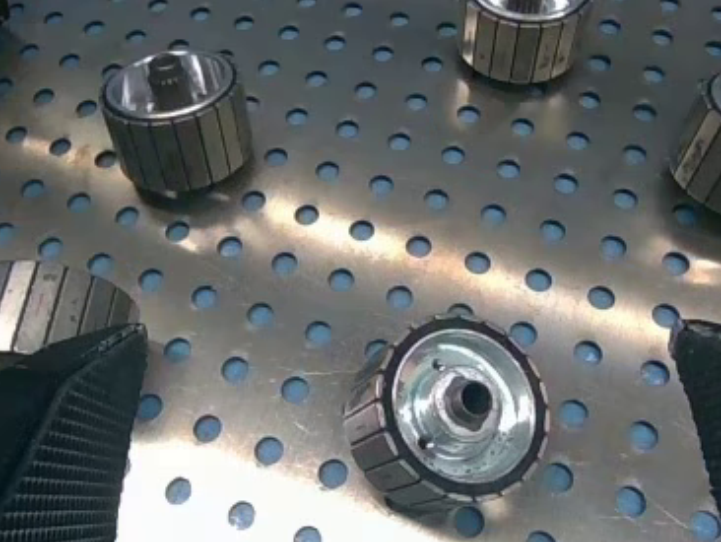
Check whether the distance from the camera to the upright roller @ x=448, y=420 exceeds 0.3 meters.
No.
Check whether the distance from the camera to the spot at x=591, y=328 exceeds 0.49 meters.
No.
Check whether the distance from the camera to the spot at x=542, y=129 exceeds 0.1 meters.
Yes.
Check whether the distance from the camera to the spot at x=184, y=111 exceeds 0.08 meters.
Yes.
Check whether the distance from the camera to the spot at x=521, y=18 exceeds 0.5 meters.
No.
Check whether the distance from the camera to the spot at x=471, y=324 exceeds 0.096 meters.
Yes.
